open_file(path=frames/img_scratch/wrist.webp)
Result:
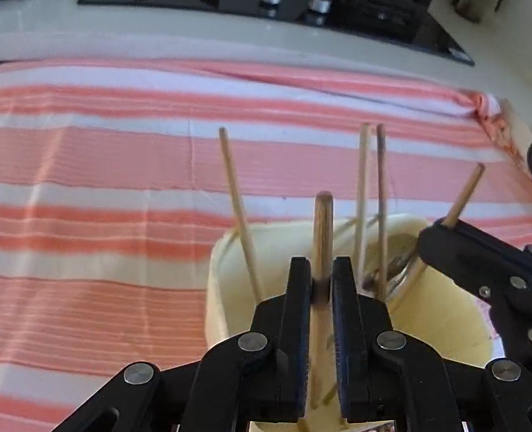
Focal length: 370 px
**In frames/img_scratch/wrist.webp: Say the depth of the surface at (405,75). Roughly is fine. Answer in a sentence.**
Looking through the camera, the surface at (405,75) is about 20 inches away.

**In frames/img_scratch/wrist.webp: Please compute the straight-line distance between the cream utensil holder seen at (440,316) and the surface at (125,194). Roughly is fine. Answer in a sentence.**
A straight line from the cream utensil holder seen at (440,316) to the surface at (125,194) would be 12 inches long.

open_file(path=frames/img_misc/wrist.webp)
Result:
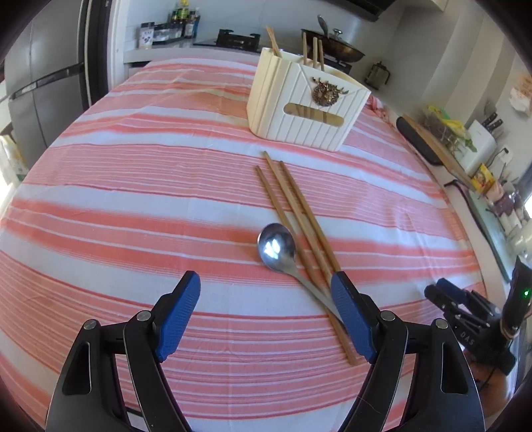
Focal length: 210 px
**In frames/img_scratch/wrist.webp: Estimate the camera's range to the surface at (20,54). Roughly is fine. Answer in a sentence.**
Measured from the camera, the surface at (20,54) is 17 inches away.

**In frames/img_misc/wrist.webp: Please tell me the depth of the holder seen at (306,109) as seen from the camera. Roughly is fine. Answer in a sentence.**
In camera coordinates, the holder seen at (306,109) has a depth of 10 inches.

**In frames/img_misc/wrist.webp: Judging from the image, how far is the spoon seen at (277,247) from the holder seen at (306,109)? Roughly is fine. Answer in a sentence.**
The distance of the spoon seen at (277,247) from the holder seen at (306,109) is about 8 inches.

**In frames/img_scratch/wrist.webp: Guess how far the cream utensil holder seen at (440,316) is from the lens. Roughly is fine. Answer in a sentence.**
Along the camera's viewing axis, the cream utensil holder seen at (440,316) is 9 inches out.

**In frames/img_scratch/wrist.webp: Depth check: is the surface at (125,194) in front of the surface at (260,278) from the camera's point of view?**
no

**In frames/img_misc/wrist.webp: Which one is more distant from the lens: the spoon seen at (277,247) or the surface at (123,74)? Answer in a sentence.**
Of the spoon seen at (277,247) and the surface at (123,74), the more distant from the viewpoint is the surface at (123,74).

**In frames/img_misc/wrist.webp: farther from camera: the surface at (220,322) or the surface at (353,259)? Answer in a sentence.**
Given the surface at (220,322) and the surface at (353,259), the farther one from the lens is the surface at (353,259).

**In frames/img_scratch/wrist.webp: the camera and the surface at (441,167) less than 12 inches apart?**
no

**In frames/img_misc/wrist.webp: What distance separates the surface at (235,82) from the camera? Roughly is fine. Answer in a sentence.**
The depth of the surface at (235,82) is 17 inches.

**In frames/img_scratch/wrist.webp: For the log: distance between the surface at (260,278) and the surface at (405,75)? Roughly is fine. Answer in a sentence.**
Measured point to point, the surface at (260,278) and the surface at (405,75) are 18 inches apart.

